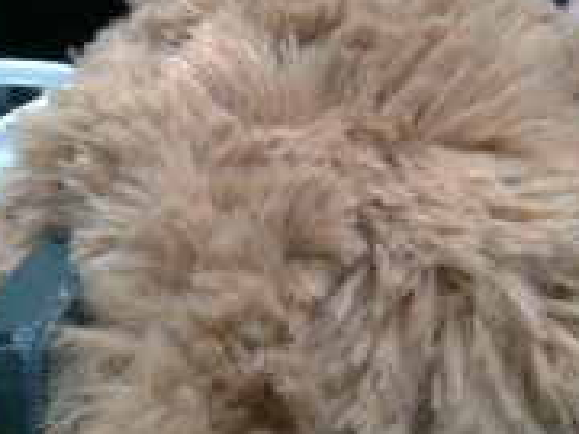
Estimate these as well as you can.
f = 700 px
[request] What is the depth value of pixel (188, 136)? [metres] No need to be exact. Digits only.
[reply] 0.08
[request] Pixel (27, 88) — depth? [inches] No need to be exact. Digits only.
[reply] 12
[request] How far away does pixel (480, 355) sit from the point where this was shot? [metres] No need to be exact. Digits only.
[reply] 0.07
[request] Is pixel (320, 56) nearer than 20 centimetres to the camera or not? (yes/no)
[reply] Yes
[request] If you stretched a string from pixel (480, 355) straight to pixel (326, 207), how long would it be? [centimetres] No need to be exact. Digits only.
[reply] 2
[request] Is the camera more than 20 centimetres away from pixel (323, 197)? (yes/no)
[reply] No
